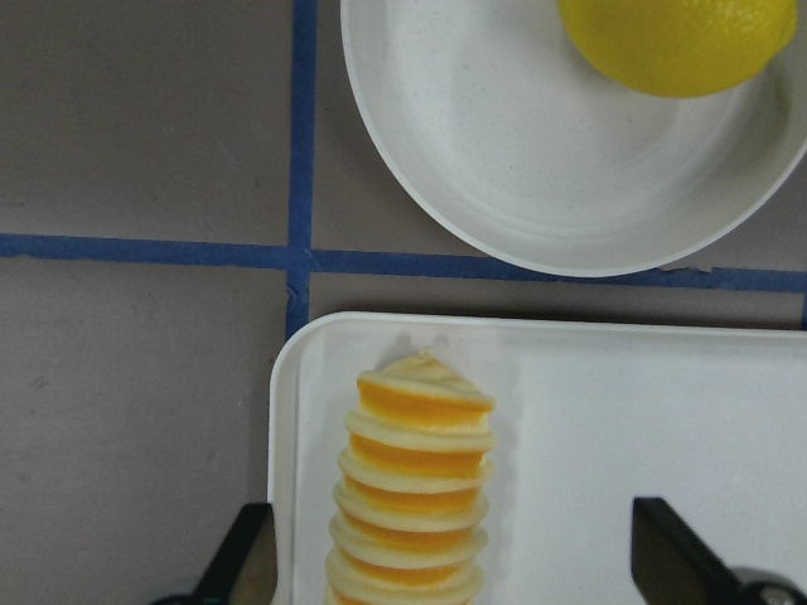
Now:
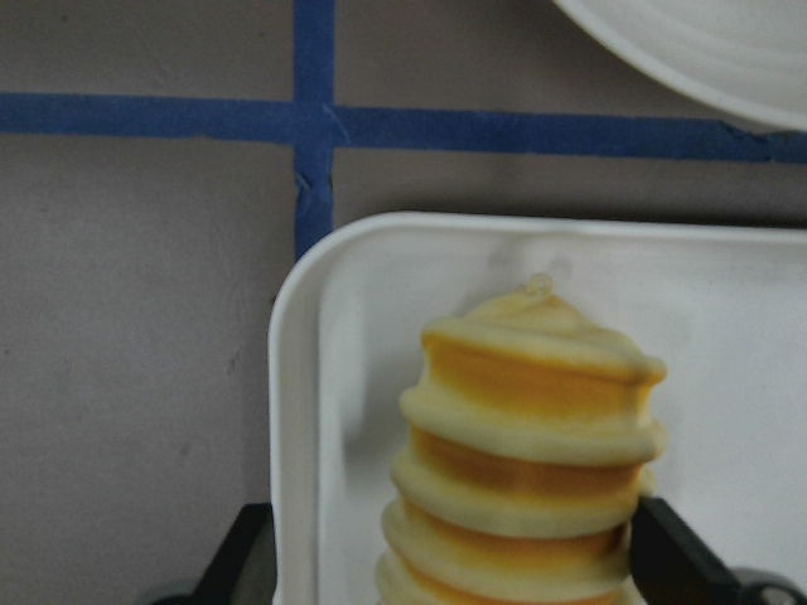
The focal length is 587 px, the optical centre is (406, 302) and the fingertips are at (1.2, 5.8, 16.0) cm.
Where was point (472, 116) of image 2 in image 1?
[390, 255]
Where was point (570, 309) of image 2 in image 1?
[441, 366]
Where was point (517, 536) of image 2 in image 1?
[403, 492]
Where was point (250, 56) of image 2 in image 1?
[263, 221]
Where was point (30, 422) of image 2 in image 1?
[107, 441]
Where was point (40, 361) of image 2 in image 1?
[118, 400]
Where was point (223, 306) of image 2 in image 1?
[240, 364]
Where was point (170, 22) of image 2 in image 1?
[218, 203]
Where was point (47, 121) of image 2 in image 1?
[139, 255]
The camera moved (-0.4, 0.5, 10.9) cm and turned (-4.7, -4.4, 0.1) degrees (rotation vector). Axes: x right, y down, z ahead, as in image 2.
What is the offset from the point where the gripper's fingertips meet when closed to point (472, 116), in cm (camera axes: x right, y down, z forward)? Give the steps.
In image 1: (390, 255)
Lens distortion: small
Corrected for the turn = (390, 255) rotated by (4.7, 4.4, -0.1) degrees = (435, 206)
Parallax in y = 206 - 116 = 90 px
Pixels from centre = 206 - 302 = -96 px
Depth = (focal length × move down - pixels from centre × move ahead) / parallax = (587 × 0.5 - (-96) × 10.9) / 90 = (293.5 - (-1046.4)) / 90 = 1339.9 / 90 = 14.9 cm
Right of the camera = (x - centre x) × depth / focal length = (472 - 406) × 14.9 / 587 = 1.7 cm
Down from the camera = (y - centre y) × depth / focal length = (116 - 302) × 14.9 / 587 = -4.7 cm
Offset = (right, down, depth) - fingertips = (1.7, -4.7, 14.9) - (1.2, 5.8, 16.0) = (0.5, -10.5, -1.1) cm
If I closed now, would that point be between the fingertips? no
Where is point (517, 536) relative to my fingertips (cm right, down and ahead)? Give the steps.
In image 1: (403, 492)
Lens distortion: small
Corrected for the turn = (403, 492) rotated by (4.7, 4.4, -0.1) degrees = (448, 440)
Parallax in y = 440 - 536 = -96 px
Pixels from centre = 440 - 302 = 138 px
Depth = (focal length × move down - pixels from centre × move ahead) / parallax = (587 × 0.5 - 138 × 10.9) / (-96) = (293.5 - 1504.2) / (-96) = -1210.7 / (-96) = 12.6 cm
Right of the camera = (x - centre x) × depth / focal length = (517 - 406) × 12.6 / 587 = 2.4 cm
Down from the camera = (y - centre y) × depth / focal length = (536 - 302) × 12.6 / 587 = 5.0 cm
Offset = (right, down, depth) - fingertips = (2.4, 5.0, 12.6) - (1.2, 5.8, 16.0) = (1.2, -0.8, -3.4) cm
If I closed now, would that point be between the fingertips? maybe
